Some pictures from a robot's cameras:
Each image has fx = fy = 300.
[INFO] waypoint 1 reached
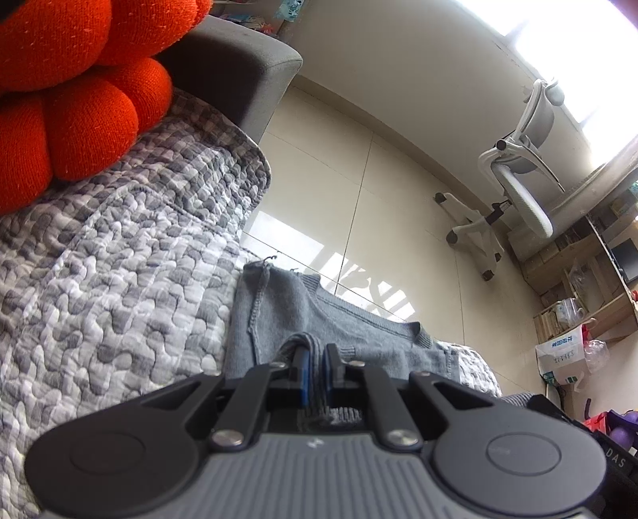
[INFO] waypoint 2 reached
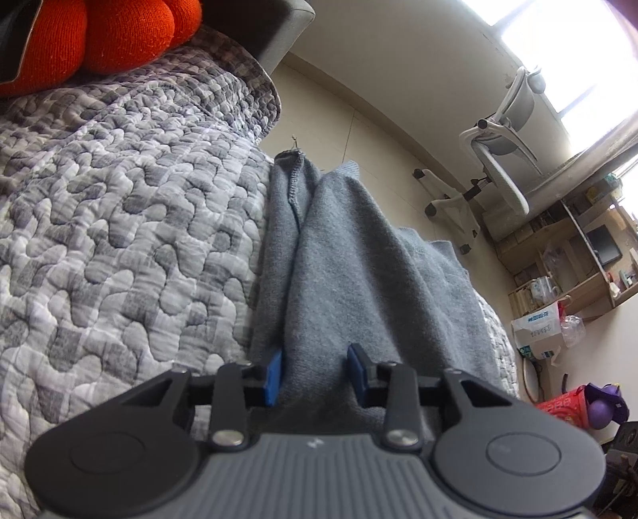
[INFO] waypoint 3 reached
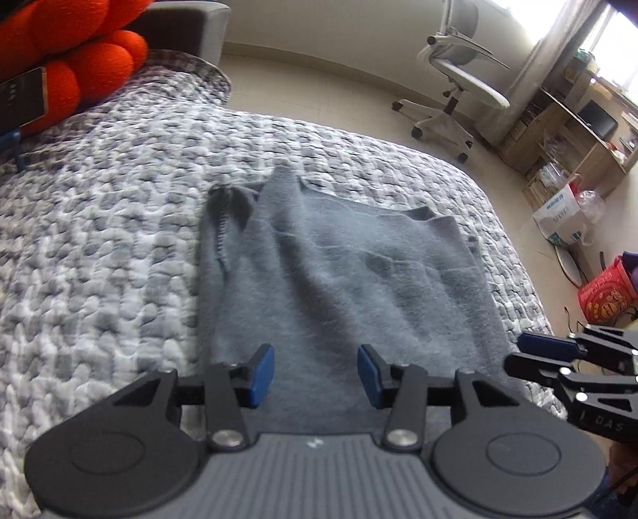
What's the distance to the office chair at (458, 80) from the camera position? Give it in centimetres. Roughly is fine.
roughly 117 cm
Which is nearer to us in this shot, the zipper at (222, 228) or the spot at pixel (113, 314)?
the spot at pixel (113, 314)
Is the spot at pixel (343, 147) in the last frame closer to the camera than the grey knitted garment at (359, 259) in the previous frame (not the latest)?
no
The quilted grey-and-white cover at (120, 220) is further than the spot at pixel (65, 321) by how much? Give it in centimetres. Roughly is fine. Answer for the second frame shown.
roughly 4 cm
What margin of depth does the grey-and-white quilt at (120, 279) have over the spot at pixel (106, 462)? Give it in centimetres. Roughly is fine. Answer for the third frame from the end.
roughly 17 cm
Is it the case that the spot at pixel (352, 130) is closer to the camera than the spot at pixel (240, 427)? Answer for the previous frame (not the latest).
no
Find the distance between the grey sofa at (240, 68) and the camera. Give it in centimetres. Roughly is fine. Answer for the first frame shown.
roughly 33 cm
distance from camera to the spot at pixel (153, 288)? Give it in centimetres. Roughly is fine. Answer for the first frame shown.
roughly 23 cm
